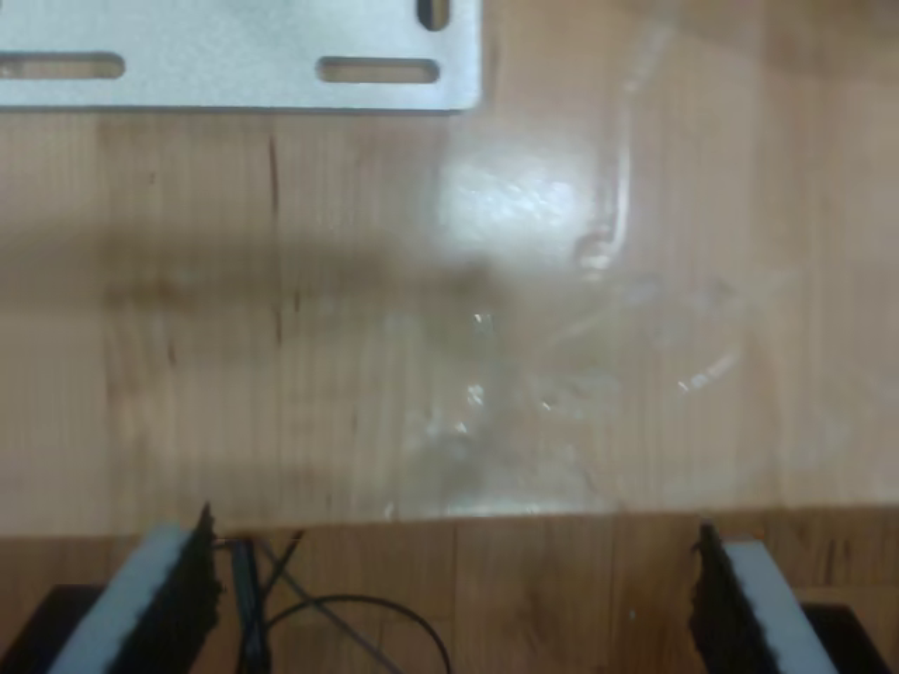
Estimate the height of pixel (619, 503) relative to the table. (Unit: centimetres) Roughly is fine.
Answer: 0 cm
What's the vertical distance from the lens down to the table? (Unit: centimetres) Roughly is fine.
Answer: 22 cm
